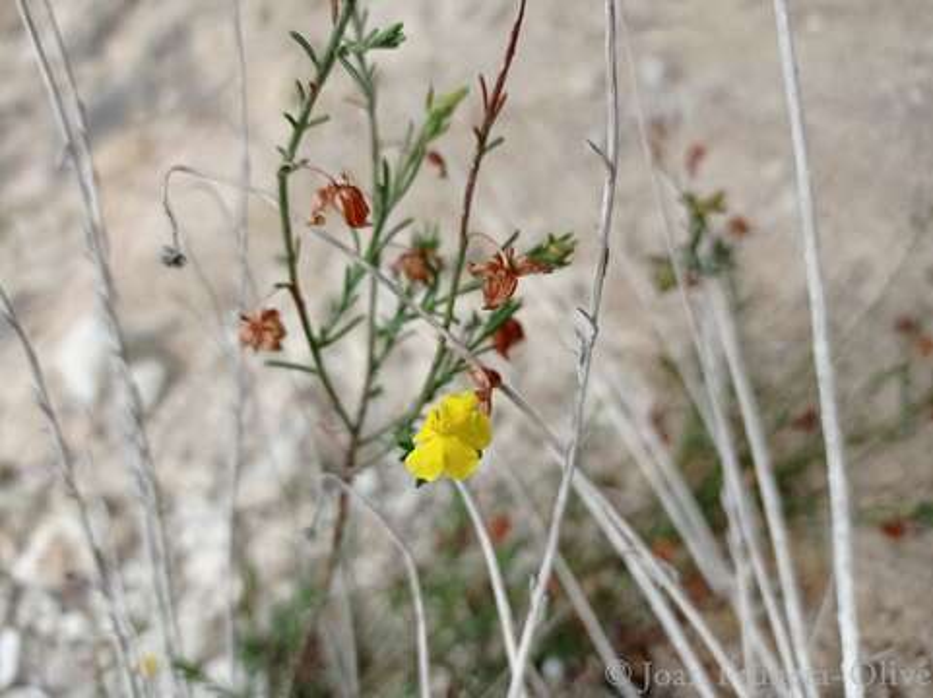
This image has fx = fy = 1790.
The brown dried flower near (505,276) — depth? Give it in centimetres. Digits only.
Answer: 22.0
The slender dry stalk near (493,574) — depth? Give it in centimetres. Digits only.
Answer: 24.3
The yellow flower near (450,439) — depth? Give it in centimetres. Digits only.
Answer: 22.2
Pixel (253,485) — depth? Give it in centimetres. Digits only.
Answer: 33.9
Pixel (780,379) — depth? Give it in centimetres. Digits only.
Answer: 33.8
